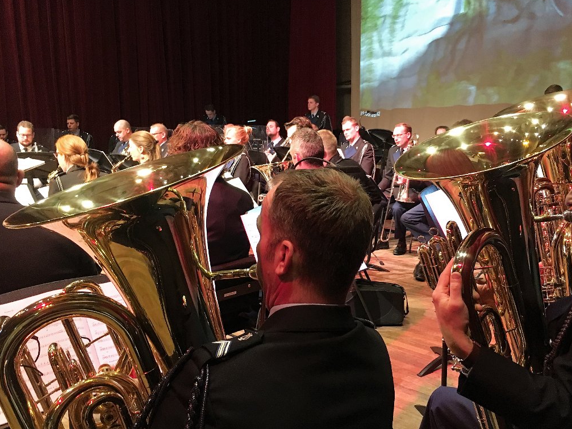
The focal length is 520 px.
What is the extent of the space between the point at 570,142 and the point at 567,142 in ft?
0.14

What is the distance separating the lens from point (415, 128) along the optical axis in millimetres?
9066

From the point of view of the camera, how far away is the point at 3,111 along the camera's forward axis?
859 centimetres

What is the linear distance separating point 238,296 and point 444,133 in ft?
4.64

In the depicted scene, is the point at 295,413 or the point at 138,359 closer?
the point at 295,413

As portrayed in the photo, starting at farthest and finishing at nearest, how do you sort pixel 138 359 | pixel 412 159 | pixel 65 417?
pixel 65 417 > pixel 412 159 > pixel 138 359

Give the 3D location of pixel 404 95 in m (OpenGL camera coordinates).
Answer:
(2.11, 2.11, -9.19)

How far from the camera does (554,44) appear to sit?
275 inches

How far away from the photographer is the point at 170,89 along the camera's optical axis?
415 inches

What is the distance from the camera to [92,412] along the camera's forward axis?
1210 millimetres

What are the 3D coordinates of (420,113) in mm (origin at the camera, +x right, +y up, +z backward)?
(2332, 1748, -8958)

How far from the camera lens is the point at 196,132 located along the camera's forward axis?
2940 mm

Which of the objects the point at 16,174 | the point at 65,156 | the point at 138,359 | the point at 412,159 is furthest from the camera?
the point at 65,156

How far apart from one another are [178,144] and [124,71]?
7647 millimetres

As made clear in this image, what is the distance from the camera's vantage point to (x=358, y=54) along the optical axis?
33.5ft

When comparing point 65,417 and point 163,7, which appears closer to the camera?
point 65,417

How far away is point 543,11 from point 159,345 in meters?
7.60

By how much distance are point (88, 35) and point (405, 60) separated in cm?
561

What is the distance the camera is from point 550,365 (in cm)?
122

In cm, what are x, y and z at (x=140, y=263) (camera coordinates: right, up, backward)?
(-35, -12, -127)

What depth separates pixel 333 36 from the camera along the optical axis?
1122 centimetres

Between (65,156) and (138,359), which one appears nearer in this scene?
(138,359)

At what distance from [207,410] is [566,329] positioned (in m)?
0.82
